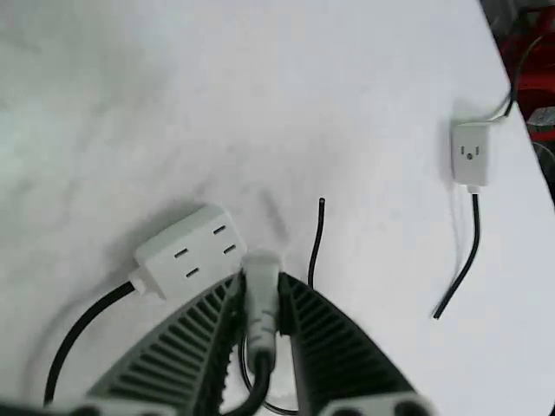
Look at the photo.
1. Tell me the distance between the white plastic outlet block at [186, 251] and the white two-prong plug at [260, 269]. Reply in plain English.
Straight-line distance, the white plastic outlet block at [186, 251] to the white two-prong plug at [260, 269]: 101 millimeters.
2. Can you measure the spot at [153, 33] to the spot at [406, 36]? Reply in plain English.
Measured point to point, the spot at [153, 33] and the spot at [406, 36] are 194 millimeters apart.
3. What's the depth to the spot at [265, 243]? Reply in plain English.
In camera coordinates, the spot at [265, 243] has a depth of 247 millimeters.
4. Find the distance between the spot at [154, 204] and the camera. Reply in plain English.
The spot at [154, 204] is at a depth of 205 millimeters.
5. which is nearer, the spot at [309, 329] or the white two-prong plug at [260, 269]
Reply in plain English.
In this photo, of the spot at [309, 329] and the white two-prong plug at [260, 269], the one closer to the camera is the spot at [309, 329].
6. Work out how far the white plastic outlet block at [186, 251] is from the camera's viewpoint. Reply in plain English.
The estimated depth of the white plastic outlet block at [186, 251] from the camera is 215 millimeters.
